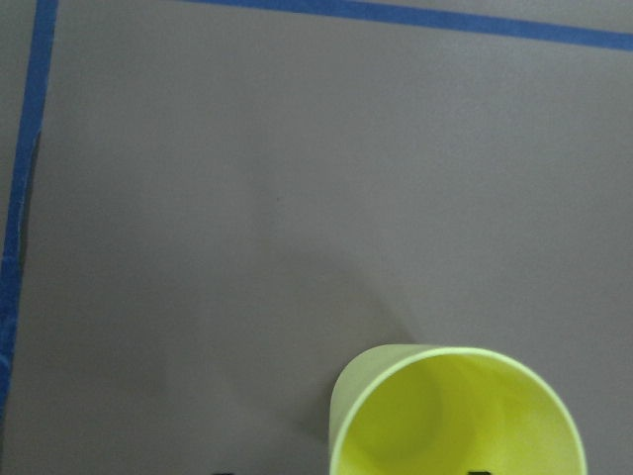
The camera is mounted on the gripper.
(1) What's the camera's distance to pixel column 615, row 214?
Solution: 9.4 in.
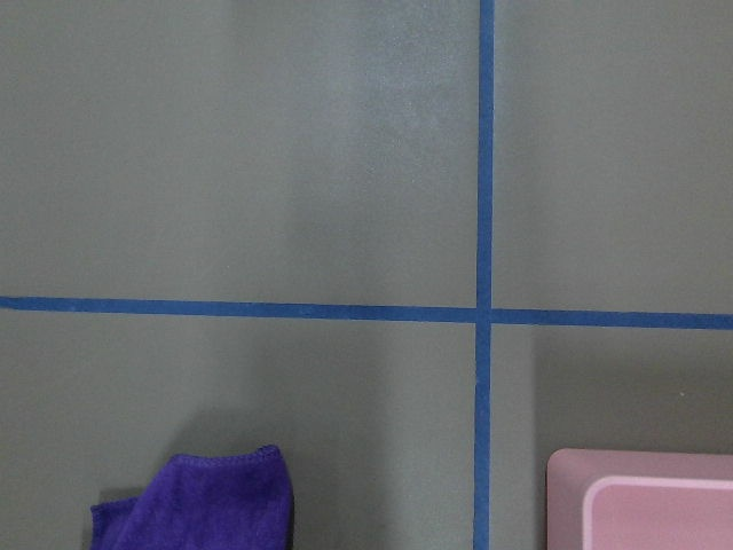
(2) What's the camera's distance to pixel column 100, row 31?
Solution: 15.8 in.
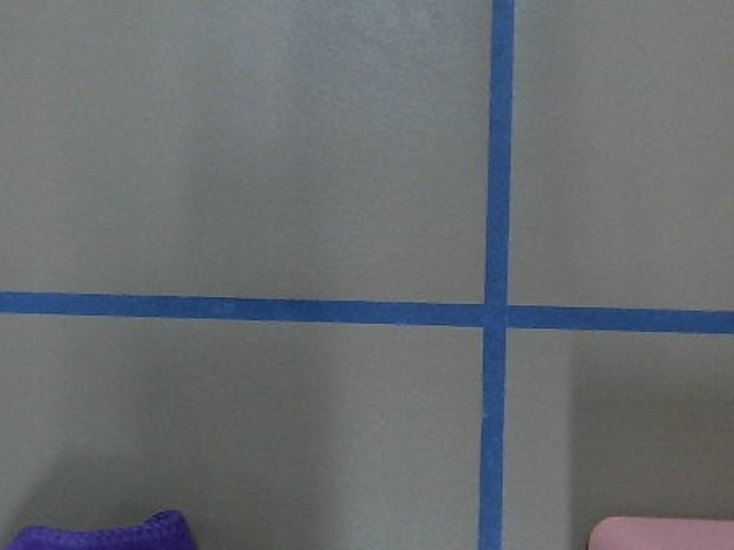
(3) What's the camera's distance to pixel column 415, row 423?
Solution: 13.4 in.
